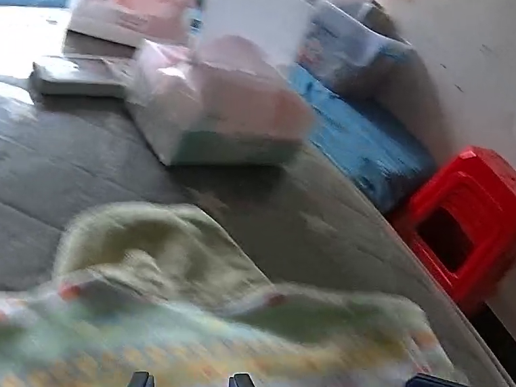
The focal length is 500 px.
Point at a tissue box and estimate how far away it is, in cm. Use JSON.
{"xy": [206, 106], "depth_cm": 30.8}
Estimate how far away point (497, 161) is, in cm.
118.4
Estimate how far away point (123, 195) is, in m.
0.297
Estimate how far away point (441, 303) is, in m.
0.360
